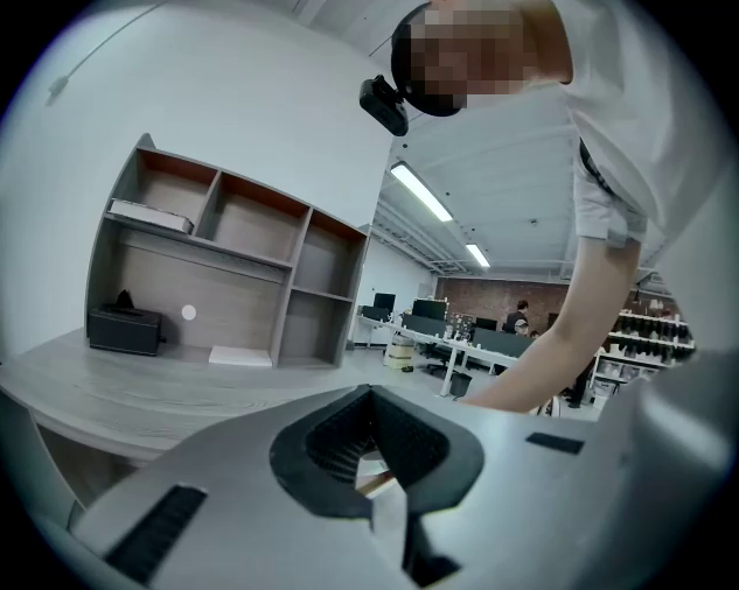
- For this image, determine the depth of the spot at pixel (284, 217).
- about 60 centimeters
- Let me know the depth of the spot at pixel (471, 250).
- about 341 centimeters
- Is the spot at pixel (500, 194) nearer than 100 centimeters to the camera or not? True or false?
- false
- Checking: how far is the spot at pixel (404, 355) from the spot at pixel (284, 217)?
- about 328 centimeters
